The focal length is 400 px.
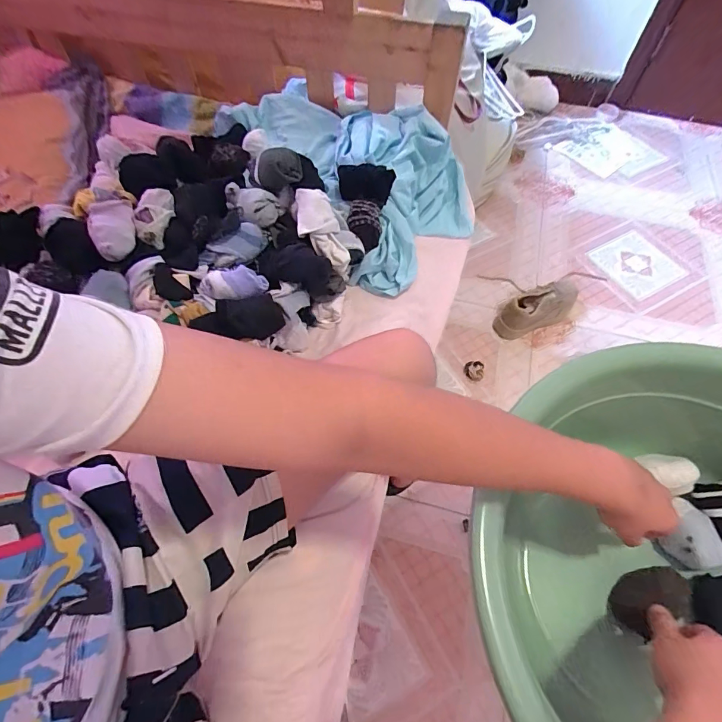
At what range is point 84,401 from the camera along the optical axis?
193 millimetres

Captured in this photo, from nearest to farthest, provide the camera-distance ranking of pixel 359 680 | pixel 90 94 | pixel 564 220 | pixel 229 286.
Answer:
pixel 229 286 → pixel 359 680 → pixel 90 94 → pixel 564 220

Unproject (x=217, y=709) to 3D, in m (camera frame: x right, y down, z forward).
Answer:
(-0.166, 0.403, 0.463)

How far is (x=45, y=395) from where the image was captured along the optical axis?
0.185 m

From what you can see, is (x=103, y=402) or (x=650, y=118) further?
(x=650, y=118)

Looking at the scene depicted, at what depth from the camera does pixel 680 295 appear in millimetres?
1255

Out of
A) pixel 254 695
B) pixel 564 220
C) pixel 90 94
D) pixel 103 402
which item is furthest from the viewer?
pixel 564 220

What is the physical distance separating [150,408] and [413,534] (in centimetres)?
84.1

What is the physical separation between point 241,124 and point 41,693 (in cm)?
97.2

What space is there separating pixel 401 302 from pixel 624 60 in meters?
1.648

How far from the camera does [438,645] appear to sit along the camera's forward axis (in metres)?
0.794

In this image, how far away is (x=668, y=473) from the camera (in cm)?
49.5

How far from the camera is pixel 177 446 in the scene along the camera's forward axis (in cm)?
23.0

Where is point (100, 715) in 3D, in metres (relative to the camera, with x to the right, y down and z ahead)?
(-0.217, 0.295, 0.333)

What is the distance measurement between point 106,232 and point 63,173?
0.378 m

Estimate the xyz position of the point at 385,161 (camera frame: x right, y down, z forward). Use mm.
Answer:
(46, -378, 758)

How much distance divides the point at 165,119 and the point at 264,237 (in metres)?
0.582

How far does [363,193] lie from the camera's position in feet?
2.443

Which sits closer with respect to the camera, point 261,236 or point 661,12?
point 261,236

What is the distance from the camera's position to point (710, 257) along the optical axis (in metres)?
1.339

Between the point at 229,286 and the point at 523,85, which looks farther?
the point at 523,85

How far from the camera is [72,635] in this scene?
11.51 inches

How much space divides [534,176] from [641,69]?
2.149 feet
